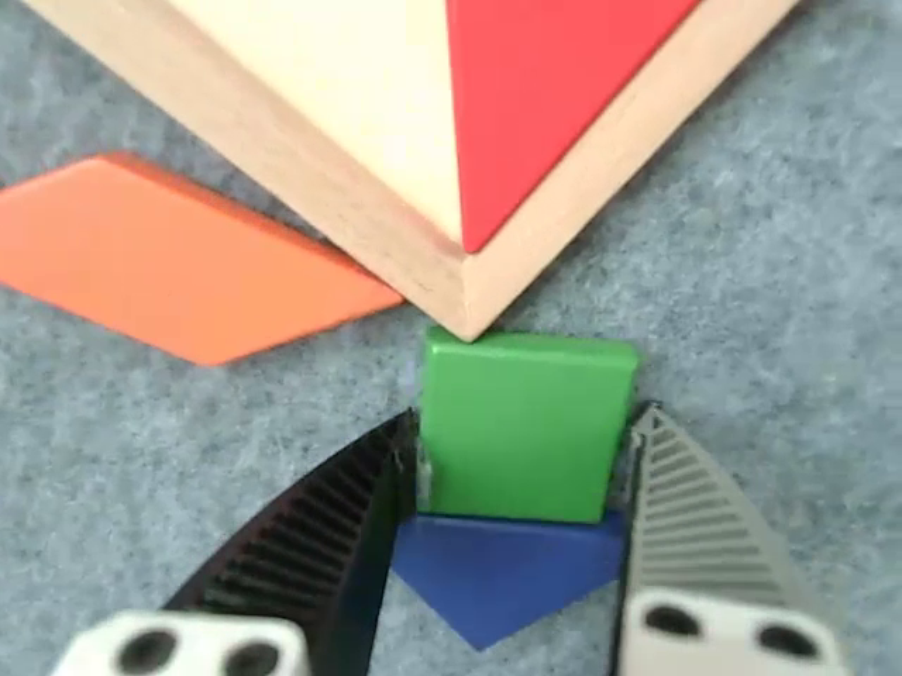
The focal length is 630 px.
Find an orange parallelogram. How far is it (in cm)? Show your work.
Pixel: (176, 266)
Edges: (159, 347), (221, 196)
Apparent size = sqrt((221 - 159)^2 + (347 - 196)^2) = 163 px
Actual size: about 2.6 cm
Distance = focal length * actual size / apparent size = 630 * 2.6 / 163 = 10.0 cm
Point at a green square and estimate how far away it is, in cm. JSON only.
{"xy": [526, 423], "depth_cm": 10.7}
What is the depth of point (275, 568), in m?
0.087
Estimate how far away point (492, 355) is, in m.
0.103
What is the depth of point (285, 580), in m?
0.085
